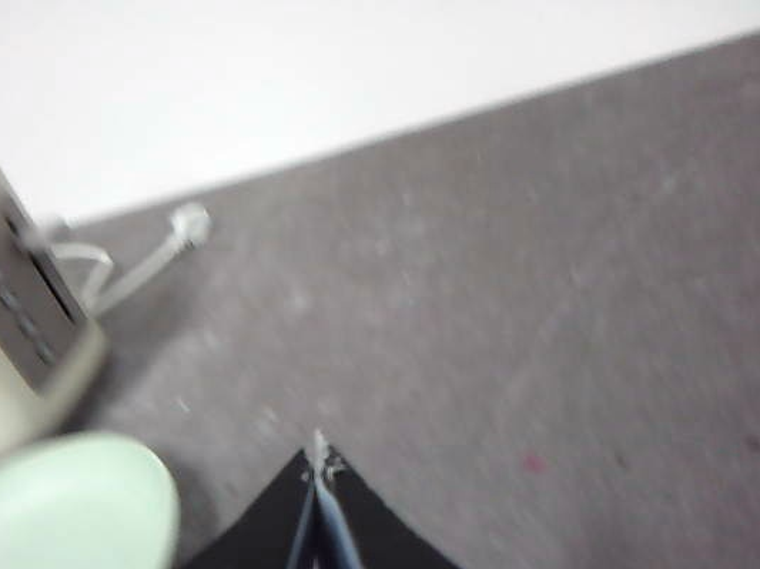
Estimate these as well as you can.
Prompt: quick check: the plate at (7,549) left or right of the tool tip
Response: left

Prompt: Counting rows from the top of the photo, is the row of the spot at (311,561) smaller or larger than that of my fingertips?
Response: The row number is larger for the spot at (311,561).

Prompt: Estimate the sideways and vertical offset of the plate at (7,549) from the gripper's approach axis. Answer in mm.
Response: Move the gripper 177 mm to the left and 173 mm down.

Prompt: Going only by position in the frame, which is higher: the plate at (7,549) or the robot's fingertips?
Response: The robot's fingertips are higher in the frame.

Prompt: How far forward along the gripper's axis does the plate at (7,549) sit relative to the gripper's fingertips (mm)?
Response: The plate at (7,549): 186 mm.

